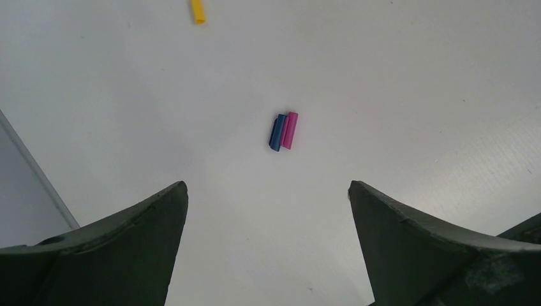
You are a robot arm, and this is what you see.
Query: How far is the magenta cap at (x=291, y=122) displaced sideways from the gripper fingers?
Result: 2.4 cm to the right to line up with the magenta cap at (x=291, y=122).
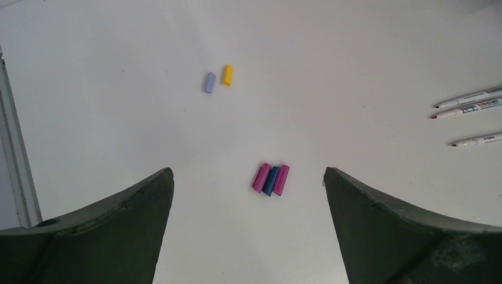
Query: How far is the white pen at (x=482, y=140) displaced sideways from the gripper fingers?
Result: 32.6 cm to the right to line up with the white pen at (x=482, y=140).
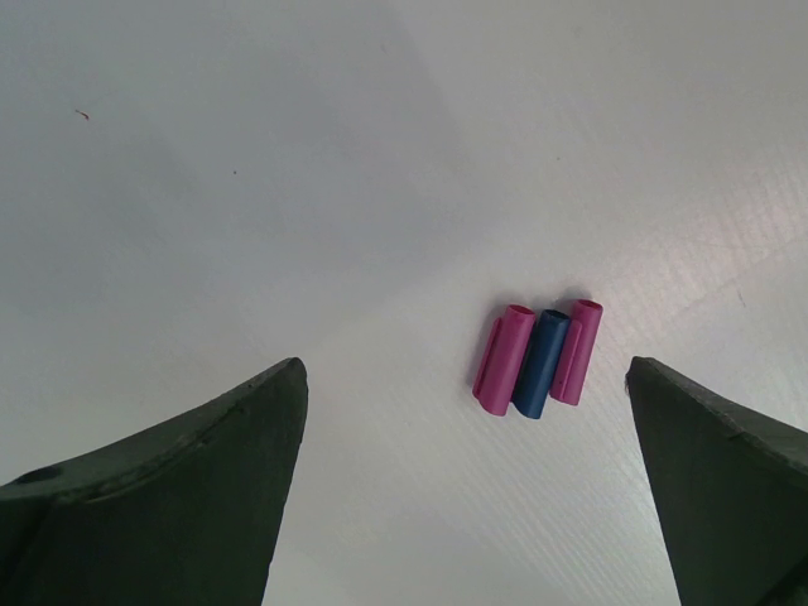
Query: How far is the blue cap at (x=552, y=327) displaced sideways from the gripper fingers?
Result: 3.0 cm to the right to line up with the blue cap at (x=552, y=327).
